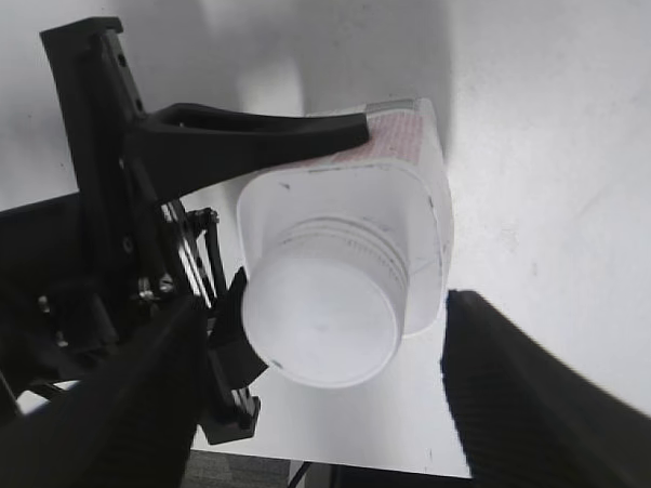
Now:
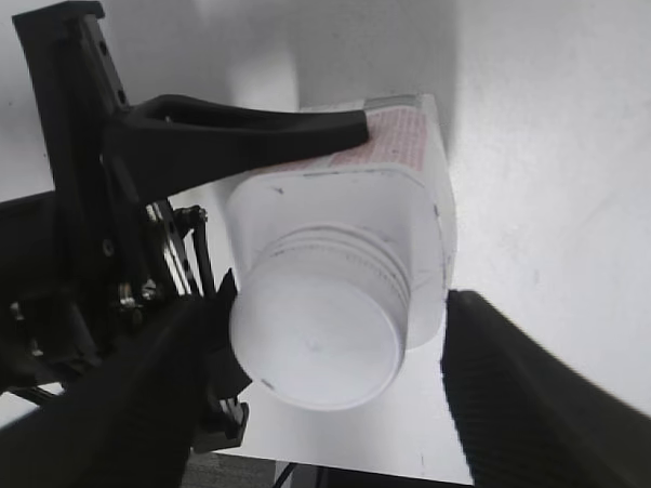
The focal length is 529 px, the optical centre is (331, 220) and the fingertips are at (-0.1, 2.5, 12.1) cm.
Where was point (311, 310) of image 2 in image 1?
[316, 292]
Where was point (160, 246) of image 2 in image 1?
[175, 244]
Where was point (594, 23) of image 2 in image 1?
[583, 22]
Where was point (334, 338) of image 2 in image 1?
[337, 317]
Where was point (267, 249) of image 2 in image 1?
[276, 238]
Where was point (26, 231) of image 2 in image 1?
[50, 225]
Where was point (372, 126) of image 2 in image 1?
[372, 127]
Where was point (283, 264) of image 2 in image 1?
[291, 251]
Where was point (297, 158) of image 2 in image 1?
[303, 158]
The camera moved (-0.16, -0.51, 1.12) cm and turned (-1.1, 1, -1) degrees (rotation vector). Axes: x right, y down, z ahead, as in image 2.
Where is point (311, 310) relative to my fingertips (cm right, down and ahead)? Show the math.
Match in image 1: (316, 292)
Lens distortion: small
With the camera's turn undone = (316, 292) rotated by (1.1, -1, 1) degrees = (306, 281)
Disparity in y = 281 - 310 = -29 px
Pixels from centre = 281 - 220 = 61 px
Depth = (focal length × move down - pixels from centre × move ahead) / disparity = (529 × (-0.51) - 61 × 1.12) / (-29) = (-269.79 - 68.32) / (-29) = -338.11 / (-29) = 11.7 cm
Right of the camera = (x - centre x) × depth / focal length = (311 - 331) × 11.7 / 529 = -0.4 cm
Down from the camera = (y - centre y) × depth / focal length = (310 - 220) × 11.7 / 529 = 2.0 cm
From the fingertips = (right, down, depth) - fingertips = (-0.4, 2.0, 11.7) - (-0.1, 2.5, 12.1) = (-0.3, -0.5, -0.4) cm
If I closed now, would that point be between the fingertips? yes
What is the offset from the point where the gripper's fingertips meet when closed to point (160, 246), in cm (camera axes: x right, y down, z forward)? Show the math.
Match in image 1: (175, 244)
Lens distortion: small
With the camera's turn undone = (175, 244) rotated by (1.1, -1, 1) degrees = (165, 231)
Disparity in y = 231 - 246 = -15 px
Pixels from centre = 231 - 220 = 11 px
Depth = (focal length × move down - pixels from centre × move ahead) / disparity = (529 × (-0.51) - 11 × 1.12) / (-15) = (-269.79 - 12.32) / (-15) = -282.11 / (-15) = 18.8 cm
Right of the camera = (x - centre x) × depth / focal length = (160 - 331) × 18.8 / 529 = -6.1 cm
Down from the camera = (y - centre y) × depth / focal length = (246 - 220) × 18.8 / 529 = 0.9 cm
From the fingertips = (right, down, depth) - fingertips = (-6.1, 0.9, 18.8) - (-0.1, 2.5, 12.1) = (-6.0, -1.6, 6.7) cm
If I closed now, would that point be between the fingertips? no
